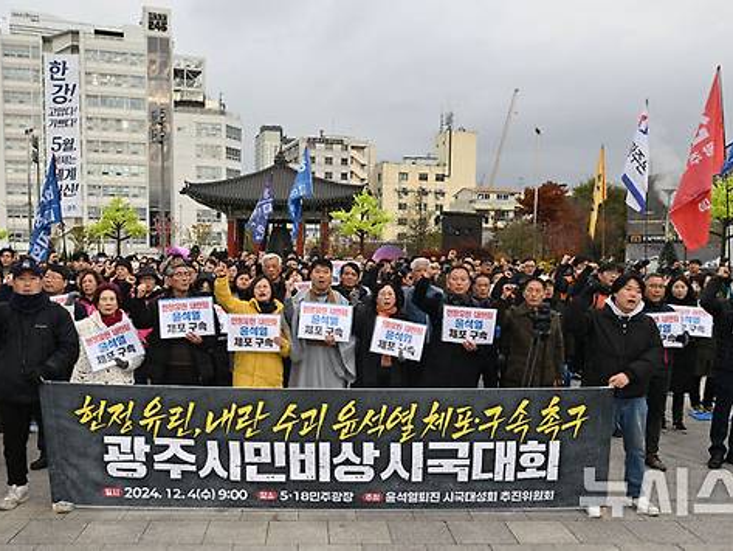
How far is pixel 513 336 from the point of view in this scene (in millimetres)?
6074

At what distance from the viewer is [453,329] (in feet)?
19.6

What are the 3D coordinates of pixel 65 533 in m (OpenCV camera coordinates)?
(-2.28, 1.95, 4.39)

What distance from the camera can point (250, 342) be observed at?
5487 millimetres

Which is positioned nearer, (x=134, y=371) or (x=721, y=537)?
(x=721, y=537)

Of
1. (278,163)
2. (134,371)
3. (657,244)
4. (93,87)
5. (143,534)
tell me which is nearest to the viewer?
(143,534)

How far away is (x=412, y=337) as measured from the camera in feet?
18.7

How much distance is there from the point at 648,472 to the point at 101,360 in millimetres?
5257

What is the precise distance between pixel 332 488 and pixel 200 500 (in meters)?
1.04

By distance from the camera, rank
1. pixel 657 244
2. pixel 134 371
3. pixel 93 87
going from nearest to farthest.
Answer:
pixel 134 371 → pixel 657 244 → pixel 93 87

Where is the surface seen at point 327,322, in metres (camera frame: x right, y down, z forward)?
(-0.36, 0.43, 5.49)

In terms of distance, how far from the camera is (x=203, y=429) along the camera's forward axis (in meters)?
4.56

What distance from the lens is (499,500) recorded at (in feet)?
16.0

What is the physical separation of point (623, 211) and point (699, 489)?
5054cm

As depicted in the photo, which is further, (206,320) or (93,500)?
(206,320)

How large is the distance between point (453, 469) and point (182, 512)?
2203 millimetres

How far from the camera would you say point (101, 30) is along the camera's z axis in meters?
69.4

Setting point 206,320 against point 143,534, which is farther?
point 206,320

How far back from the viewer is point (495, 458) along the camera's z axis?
480 centimetres

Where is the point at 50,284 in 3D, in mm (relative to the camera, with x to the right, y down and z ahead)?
(-3198, 95, 5839)

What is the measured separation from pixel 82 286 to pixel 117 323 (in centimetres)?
150

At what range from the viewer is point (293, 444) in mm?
4594

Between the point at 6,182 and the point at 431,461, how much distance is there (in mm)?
73809
